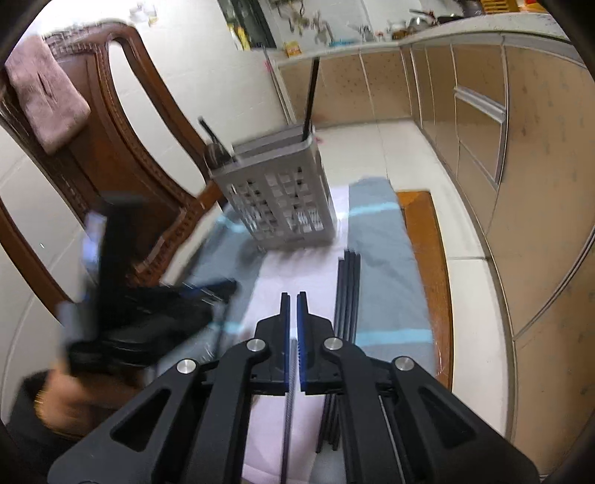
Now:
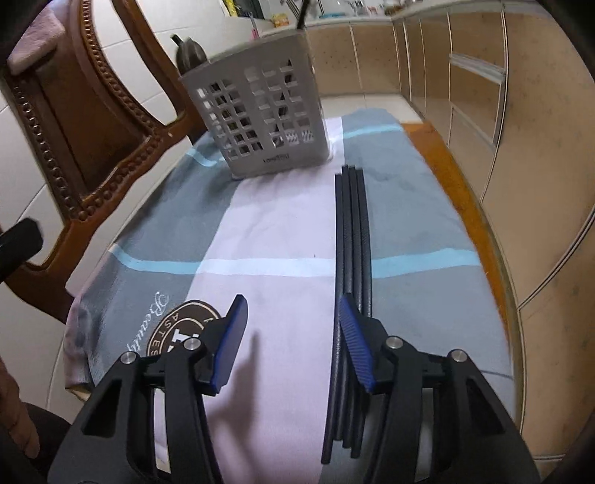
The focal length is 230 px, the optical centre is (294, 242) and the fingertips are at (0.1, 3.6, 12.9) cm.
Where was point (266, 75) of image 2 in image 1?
[283, 180]
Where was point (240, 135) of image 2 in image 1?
[264, 223]
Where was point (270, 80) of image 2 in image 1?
[286, 184]
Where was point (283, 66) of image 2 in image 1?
[295, 171]
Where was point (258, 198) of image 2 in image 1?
[281, 273]
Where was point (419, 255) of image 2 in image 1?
[389, 332]
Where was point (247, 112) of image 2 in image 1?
[269, 207]
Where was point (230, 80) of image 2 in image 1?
[253, 179]
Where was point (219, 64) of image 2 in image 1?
[244, 169]
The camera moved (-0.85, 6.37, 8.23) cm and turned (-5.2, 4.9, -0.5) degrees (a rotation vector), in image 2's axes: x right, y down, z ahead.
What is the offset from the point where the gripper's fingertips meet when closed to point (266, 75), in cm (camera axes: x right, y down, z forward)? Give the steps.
In image 1: (283, 180)
Lens distortion: too large to triangulate
Depth ≈ 18.2 cm
Right of the camera ≈ -2.8 cm
Down from the camera ≈ -16.4 cm
From the fingertips = (right, down, depth) − fingertips = (-2.8, -16.4, 18.2) − (0.1, 3.6, 12.9) = (-2.9, -20.0, 5.3) cm
Between the fingers? no
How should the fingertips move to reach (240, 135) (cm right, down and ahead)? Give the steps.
In image 1: (264, 223)
Lens distortion: too large to triangulate
Depth ≈ 24.0 cm
Right of the camera ≈ -6.3 cm
Down from the camera ≈ -12.3 cm
From the fingertips = (right, down, depth) − fingertips = (-6.3, -12.3, 24.0) − (0.1, 3.6, 12.9) = (-6.4, -15.9, 11.1) cm
Between the fingers? no
